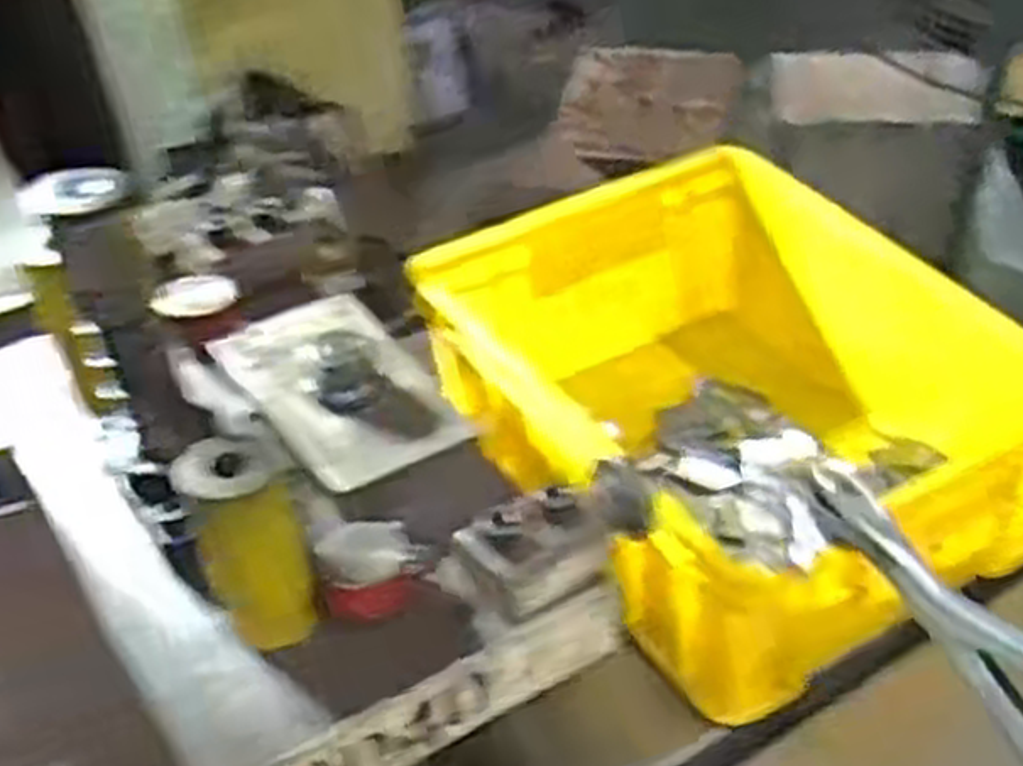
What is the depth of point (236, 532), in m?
0.541
